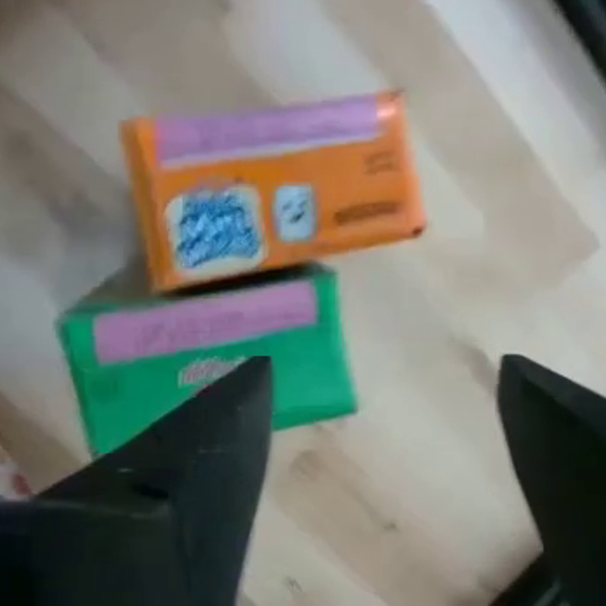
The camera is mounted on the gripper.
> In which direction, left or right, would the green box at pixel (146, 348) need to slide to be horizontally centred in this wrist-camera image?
right
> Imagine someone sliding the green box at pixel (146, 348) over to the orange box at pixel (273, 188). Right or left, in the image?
right
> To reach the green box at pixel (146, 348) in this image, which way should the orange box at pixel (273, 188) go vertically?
down
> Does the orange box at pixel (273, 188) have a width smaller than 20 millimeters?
no
